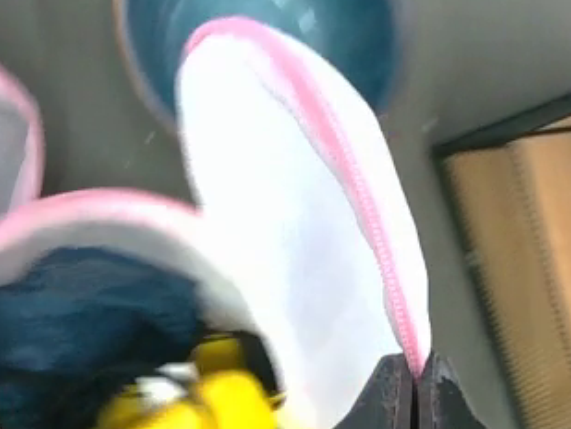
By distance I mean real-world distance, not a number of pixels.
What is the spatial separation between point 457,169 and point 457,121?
0.144 feet

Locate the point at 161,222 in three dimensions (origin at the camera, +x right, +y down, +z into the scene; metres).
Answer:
(-0.042, 0.003, 0.262)

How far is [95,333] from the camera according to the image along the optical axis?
268 millimetres

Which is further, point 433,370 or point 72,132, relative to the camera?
point 72,132

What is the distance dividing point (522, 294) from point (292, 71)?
0.296 metres

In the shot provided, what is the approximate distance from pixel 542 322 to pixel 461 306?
0.240 feet

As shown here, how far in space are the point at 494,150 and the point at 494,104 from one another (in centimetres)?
9.8

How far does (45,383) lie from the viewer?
0.263 m

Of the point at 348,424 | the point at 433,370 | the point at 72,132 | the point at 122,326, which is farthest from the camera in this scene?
the point at 72,132

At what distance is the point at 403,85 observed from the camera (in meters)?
0.450

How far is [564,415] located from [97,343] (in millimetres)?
287

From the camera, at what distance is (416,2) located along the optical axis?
1.487ft

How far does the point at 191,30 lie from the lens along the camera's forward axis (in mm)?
403

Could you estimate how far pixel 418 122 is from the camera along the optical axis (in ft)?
1.486

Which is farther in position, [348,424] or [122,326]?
[122,326]

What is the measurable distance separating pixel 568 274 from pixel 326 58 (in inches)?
7.13

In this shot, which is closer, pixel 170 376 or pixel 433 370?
pixel 433 370

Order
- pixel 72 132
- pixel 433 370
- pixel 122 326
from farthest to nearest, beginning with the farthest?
pixel 72 132
pixel 122 326
pixel 433 370

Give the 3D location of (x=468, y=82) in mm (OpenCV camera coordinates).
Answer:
(118, -86, 464)

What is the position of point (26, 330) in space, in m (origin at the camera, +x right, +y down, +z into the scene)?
(-0.086, 0.039, 0.258)

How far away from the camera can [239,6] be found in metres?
0.410

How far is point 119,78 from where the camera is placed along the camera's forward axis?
401mm

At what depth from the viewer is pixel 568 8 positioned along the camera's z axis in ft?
1.605
